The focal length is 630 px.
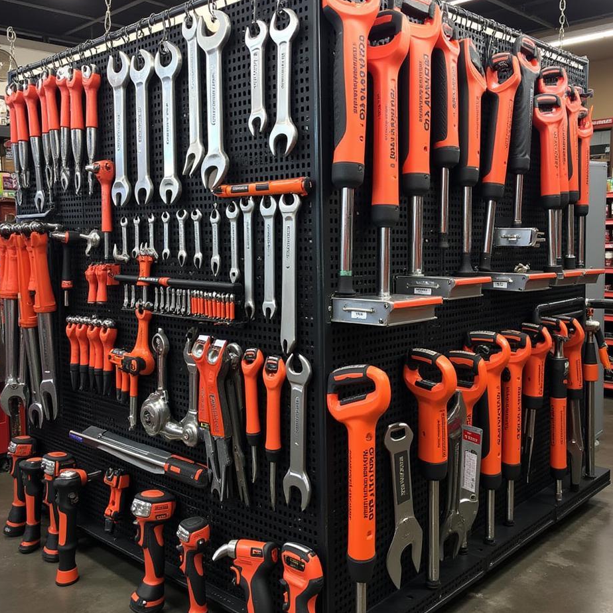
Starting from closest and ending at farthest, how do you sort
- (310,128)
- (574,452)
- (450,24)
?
(310,128) → (450,24) → (574,452)

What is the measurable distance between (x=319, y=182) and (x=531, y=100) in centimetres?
123

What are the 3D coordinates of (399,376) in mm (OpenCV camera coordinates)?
(339, 255, 2275)

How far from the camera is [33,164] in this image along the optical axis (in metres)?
3.20

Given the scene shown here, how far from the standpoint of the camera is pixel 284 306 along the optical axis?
6.61 feet

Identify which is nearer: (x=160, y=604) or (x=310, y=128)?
(x=310, y=128)

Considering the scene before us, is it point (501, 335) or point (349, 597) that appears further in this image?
point (501, 335)

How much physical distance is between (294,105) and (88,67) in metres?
1.25

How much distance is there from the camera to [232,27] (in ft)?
7.12

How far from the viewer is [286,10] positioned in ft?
6.38

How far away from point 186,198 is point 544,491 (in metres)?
2.33

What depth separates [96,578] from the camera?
8.72ft

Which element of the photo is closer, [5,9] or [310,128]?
[310,128]

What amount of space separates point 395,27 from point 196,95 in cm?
75

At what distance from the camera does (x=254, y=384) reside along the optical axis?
2.14 metres

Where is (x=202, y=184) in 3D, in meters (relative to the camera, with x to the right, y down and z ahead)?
(-0.39, -0.45, 2.33)

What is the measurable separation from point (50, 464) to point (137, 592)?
2.68 feet

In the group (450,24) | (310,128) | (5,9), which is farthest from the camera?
(5,9)

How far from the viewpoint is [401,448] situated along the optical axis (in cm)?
219

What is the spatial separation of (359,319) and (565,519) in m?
2.06

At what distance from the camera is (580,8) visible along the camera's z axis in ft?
24.2

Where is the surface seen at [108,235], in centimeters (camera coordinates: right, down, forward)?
(-87, -31, 275)

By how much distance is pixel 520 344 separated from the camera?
269 cm
